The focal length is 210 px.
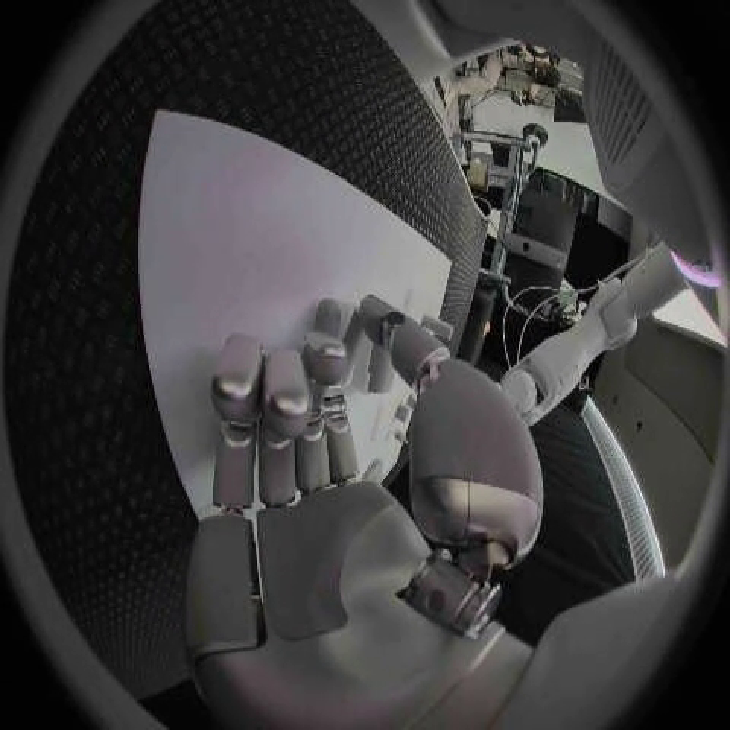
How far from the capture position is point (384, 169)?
13.1cm

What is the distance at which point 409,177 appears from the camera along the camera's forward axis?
158 millimetres

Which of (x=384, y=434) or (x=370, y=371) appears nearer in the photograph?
(x=370, y=371)

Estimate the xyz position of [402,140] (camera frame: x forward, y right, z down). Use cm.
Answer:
(13.2, 3.6, -15.2)

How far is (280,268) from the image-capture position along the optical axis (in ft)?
0.33

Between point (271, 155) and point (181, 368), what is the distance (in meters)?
0.09

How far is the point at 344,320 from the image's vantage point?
15.1cm

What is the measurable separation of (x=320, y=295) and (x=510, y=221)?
113.5 cm

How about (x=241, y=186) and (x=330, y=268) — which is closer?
(x=241, y=186)

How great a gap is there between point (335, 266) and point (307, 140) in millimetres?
65

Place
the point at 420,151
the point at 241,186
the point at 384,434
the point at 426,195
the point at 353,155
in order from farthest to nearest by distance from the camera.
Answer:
the point at 384,434, the point at 426,195, the point at 420,151, the point at 353,155, the point at 241,186

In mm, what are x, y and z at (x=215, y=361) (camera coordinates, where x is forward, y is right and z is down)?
(86, -72, -1)

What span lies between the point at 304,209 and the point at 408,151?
12.1 centimetres

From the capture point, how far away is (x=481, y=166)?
0.82 metres

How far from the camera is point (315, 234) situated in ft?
0.36

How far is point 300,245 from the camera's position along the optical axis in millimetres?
104

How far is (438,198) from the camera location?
0.713 feet

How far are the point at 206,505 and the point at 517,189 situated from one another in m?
1.32

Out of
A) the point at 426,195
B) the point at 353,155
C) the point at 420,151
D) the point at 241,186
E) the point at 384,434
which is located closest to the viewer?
the point at 241,186

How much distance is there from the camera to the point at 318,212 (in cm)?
10.4

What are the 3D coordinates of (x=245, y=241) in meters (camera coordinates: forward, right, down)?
(0.080, -0.053, -0.046)

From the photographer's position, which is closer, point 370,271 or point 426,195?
point 370,271

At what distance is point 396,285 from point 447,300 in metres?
0.23
